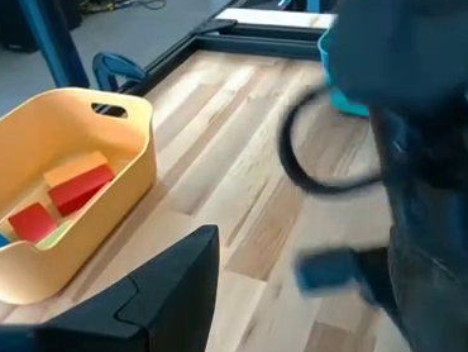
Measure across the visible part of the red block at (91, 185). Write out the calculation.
True size ~ 6.0 cm
Edge pixels: (54, 204), (113, 175)
Apparent size = sqrt((113 - 54)**2 + (204 - 175)**2) = 66 px
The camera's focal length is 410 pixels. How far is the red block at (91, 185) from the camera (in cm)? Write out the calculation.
Depth = focal length * true size / apparent size = 410 * 6.0 / 66 = 37.3 cm
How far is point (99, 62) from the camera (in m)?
0.58
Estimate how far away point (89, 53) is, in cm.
286.0
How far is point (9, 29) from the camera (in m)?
2.94
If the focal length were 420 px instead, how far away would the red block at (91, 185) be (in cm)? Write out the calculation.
Depth = focal length * true size / apparent size = 420 * 6.0 / 66 = 38.2 cm
